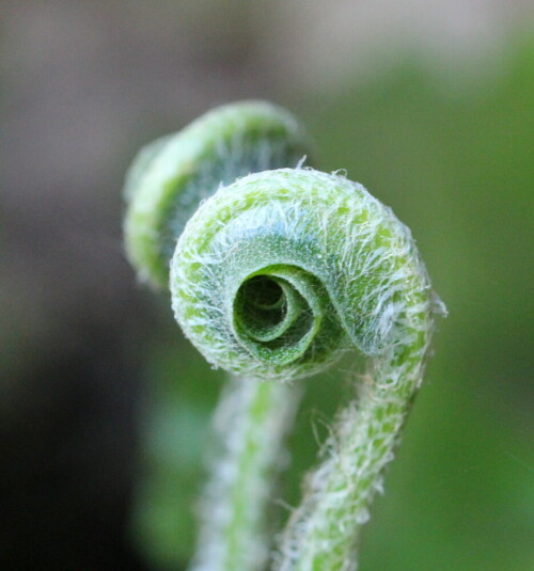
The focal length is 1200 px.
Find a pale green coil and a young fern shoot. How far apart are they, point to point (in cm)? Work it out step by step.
Pale green coil: at (201, 174), depth ≈ 8.7 cm
Young fern shoot: at (295, 326), depth ≈ 7.0 cm
Offset in the image plane ≈ 1.2 cm
Depth offset = 8.7 - 7.0 = 1.7 cm
Total distance = sqrt(offset in the image plane^2 + depth offset^2) = sqrt(1.2^2 + 1.7^2) = 2.1 cm
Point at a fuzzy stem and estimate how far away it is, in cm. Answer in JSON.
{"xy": [348, 477], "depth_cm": 7.5}
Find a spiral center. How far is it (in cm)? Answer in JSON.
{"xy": [263, 302], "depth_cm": 7.1}
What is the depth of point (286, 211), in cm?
6.6
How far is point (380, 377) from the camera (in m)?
0.072
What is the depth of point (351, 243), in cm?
6.7
